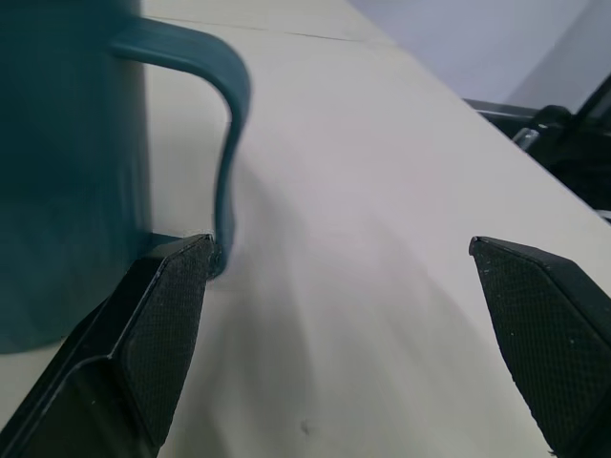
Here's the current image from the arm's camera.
depth at the spot at pixel (200, 72): 7.6cm
larger camera distance the spot at pixel (606, 314) or the spot at pixel (372, 393): The spot at pixel (372, 393)
distance from camera to the spot at pixel (315, 438): 11.3cm
further back: the spot at pixel (234, 362) or the spot at pixel (193, 335): The spot at pixel (234, 362)
the spot at pixel (394, 360) z distance from camera: 13.7cm
Euclidean the spot at pixel (315, 438)–the spot at pixel (372, 393): 2.5cm
Euclidean distance the spot at pixel (234, 362) to the spot at pixel (606, 314): 10.0cm
